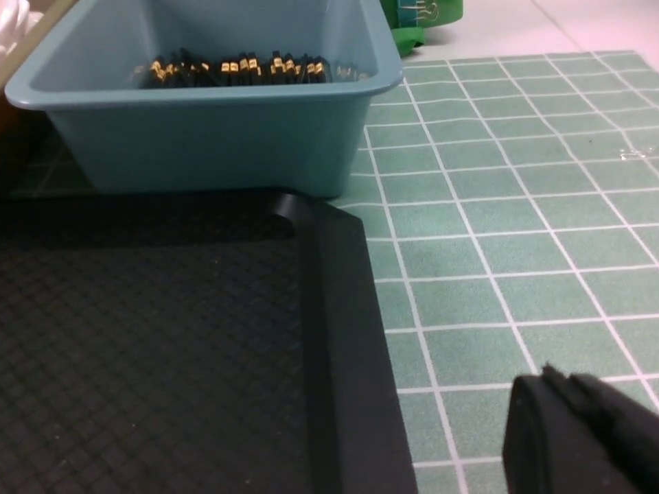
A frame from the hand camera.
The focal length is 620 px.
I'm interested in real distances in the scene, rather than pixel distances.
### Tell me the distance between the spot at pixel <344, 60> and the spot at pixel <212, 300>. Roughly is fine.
The distance is about 29 cm.

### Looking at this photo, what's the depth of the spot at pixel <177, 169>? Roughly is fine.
Its depth is about 40 cm.

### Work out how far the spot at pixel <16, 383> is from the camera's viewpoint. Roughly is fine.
30 cm or so.

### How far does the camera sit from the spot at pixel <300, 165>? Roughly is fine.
The spot at pixel <300, 165> sits about 41 cm away.

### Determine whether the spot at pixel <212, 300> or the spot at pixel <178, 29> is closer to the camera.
Pretty sure it's the spot at pixel <212, 300>.

